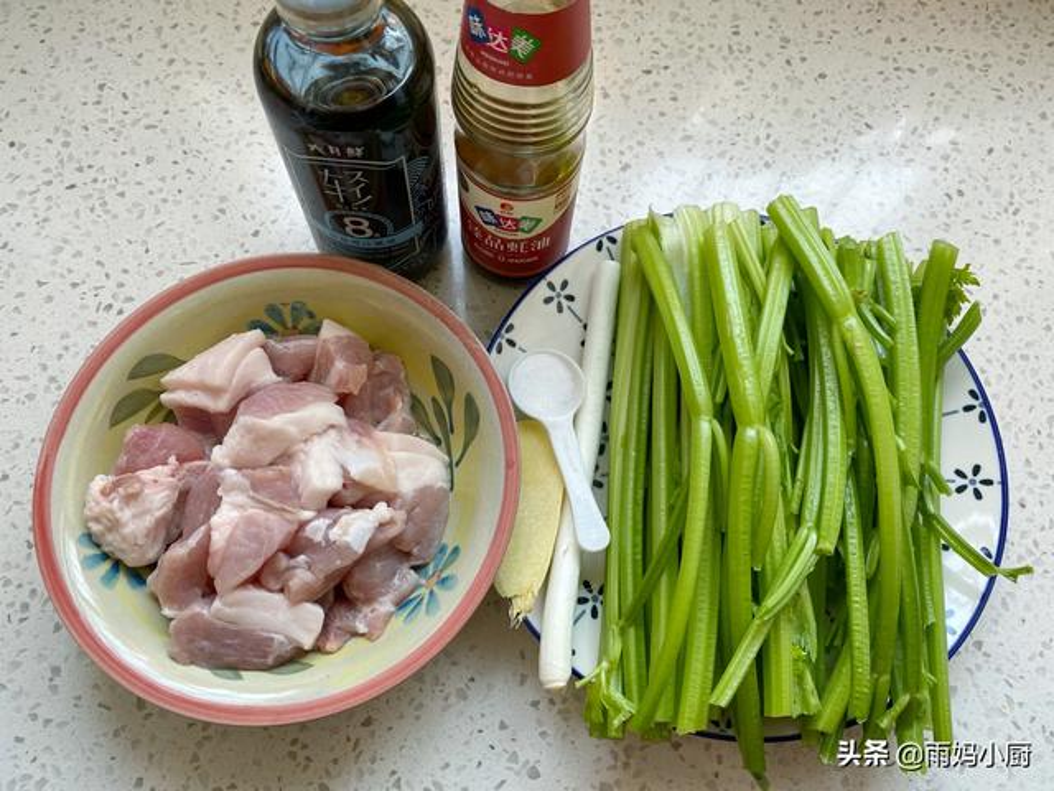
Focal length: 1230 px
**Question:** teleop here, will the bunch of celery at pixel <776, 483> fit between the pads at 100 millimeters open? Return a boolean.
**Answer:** false

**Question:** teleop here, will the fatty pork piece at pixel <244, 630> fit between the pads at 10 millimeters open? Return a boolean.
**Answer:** false

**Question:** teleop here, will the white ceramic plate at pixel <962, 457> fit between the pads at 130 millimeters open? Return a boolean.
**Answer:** false

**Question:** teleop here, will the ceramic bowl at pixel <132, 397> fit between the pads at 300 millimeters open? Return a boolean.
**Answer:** true

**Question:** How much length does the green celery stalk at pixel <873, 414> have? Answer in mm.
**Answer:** 214 millimeters

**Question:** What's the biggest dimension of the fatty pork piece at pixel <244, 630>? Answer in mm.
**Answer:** 60 millimeters

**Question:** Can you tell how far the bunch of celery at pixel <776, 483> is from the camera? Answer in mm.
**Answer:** 501 millimeters

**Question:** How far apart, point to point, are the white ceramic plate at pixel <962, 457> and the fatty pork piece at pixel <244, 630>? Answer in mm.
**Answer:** 322 millimeters

